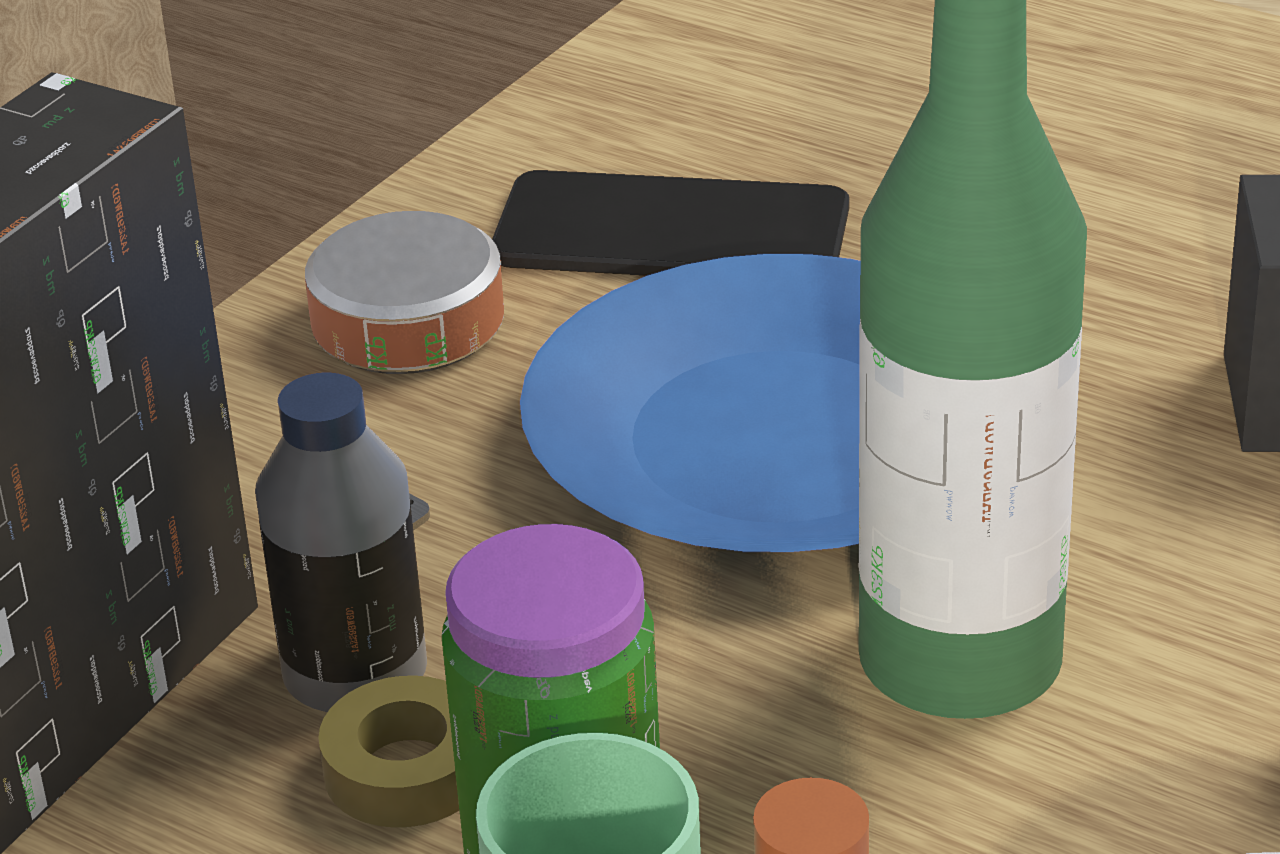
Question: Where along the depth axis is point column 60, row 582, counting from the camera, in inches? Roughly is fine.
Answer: 40 in

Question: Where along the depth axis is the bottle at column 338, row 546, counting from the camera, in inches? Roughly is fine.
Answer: 41 in

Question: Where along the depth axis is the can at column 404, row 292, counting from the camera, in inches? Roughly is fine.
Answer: 49 in

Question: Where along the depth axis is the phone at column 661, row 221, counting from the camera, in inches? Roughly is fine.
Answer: 52 in

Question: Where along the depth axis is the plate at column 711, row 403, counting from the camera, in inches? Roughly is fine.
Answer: 48 in

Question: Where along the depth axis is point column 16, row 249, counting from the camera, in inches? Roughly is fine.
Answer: 37 in

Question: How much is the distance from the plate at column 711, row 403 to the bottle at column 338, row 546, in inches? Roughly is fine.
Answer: 9 in

